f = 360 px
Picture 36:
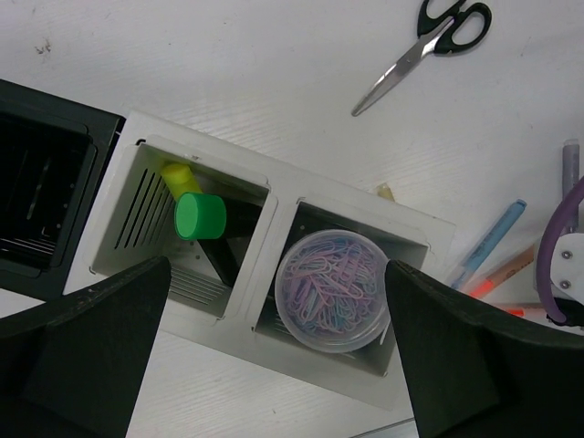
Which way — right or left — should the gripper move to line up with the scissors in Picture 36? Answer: right
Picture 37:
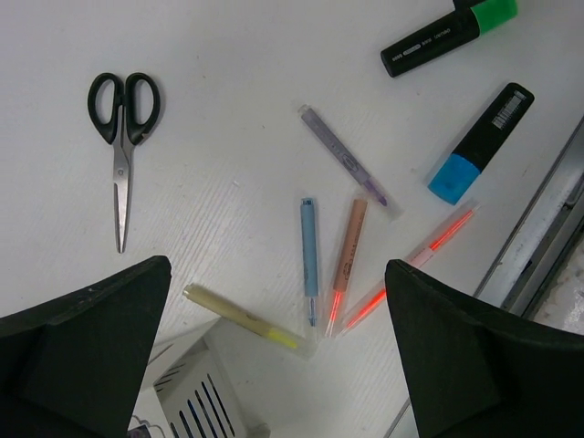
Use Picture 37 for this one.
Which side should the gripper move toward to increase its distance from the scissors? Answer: right
